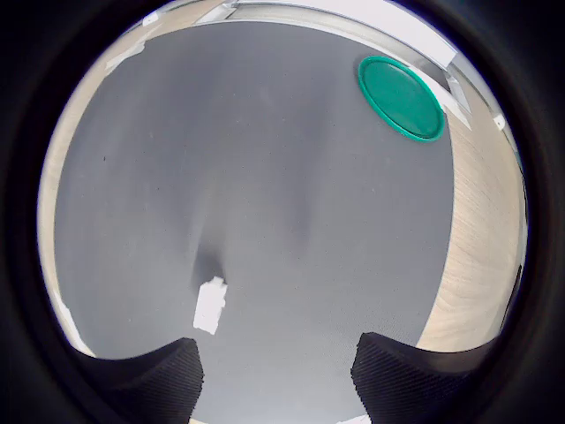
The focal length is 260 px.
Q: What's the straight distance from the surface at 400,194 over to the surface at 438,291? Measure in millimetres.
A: 84
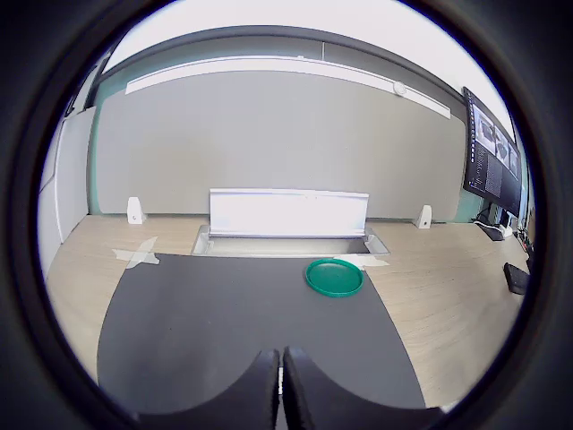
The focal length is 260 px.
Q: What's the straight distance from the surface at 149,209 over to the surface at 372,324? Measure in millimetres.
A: 481
